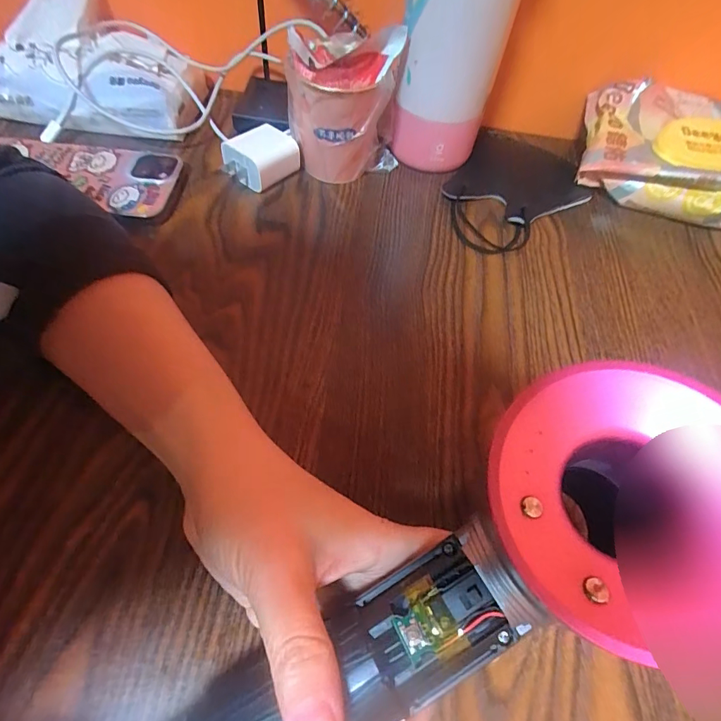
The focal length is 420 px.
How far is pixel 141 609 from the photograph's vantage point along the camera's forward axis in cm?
17.6

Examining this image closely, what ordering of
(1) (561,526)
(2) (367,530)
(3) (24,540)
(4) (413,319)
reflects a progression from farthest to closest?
(4) (413,319), (3) (24,540), (2) (367,530), (1) (561,526)

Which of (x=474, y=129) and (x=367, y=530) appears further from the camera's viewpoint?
(x=474, y=129)

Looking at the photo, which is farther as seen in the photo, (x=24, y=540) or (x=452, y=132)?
(x=452, y=132)

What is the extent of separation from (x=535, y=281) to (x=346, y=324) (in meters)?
0.138

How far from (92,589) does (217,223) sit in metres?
0.235

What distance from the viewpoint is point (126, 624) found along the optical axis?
0.566 feet

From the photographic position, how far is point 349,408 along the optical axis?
0.230m

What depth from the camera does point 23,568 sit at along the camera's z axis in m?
0.178

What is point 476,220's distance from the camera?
315 mm

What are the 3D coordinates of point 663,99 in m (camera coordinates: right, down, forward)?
(0.241, -0.208, 0.334)

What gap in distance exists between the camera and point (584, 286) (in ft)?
0.968

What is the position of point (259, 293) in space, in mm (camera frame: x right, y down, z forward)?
(-66, -44, 272)

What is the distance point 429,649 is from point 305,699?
38mm

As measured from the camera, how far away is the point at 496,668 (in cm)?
17.4

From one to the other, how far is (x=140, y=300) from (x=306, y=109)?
0.183 metres

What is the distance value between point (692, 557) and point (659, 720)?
0.399 feet

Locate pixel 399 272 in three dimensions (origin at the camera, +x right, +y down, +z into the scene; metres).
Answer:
(0.026, -0.059, 0.281)

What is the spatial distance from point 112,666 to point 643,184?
430 millimetres

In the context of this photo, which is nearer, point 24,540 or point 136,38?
point 24,540

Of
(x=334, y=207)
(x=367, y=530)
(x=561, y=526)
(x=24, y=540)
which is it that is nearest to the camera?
(x=561, y=526)

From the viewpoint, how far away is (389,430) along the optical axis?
22.5cm

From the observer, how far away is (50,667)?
16.3 centimetres
